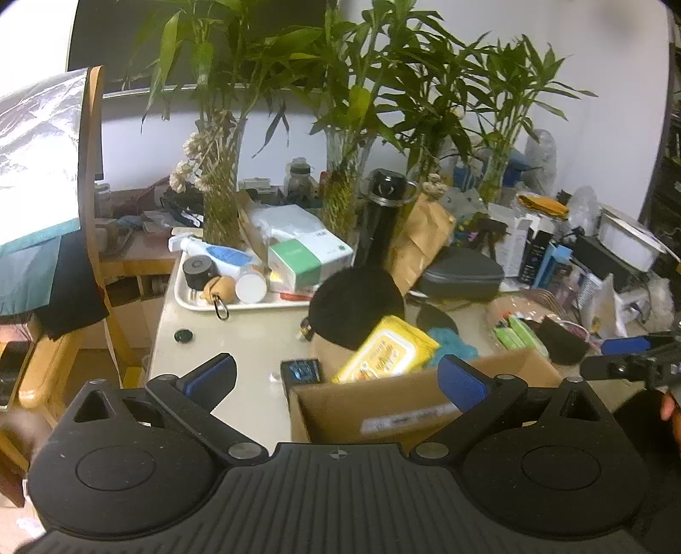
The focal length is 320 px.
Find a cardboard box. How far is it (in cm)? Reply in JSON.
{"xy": [306, 260], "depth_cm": 54.4}
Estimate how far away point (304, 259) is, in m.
0.55
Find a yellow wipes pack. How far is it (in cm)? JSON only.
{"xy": [396, 349], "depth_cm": 38.6}
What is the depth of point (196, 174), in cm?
37.6
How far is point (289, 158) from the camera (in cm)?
107.9
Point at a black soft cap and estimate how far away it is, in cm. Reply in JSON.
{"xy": [351, 302], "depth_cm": 44.8}
